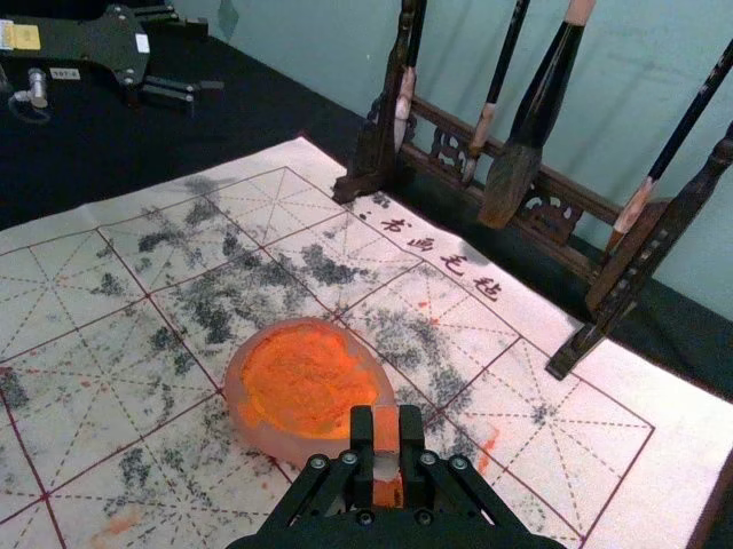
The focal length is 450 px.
**how much behind the point at [510, 422] is the point at [406, 166]**
192 mm.

**Depth reading at the point at [103, 71]?**
333 mm.

**Please report the distance between the lens and the point at [523, 283].**
384 mm.

